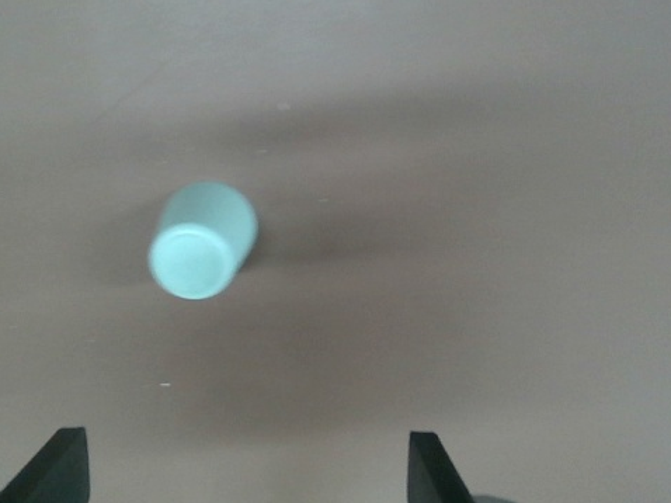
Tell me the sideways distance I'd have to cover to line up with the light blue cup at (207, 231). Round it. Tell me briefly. 4 cm left, roughly.
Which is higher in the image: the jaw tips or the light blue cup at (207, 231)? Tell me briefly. In the image, the light blue cup at (207, 231) appears higher than the jaw tips.
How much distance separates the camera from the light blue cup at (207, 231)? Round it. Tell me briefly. 36 cm or so.
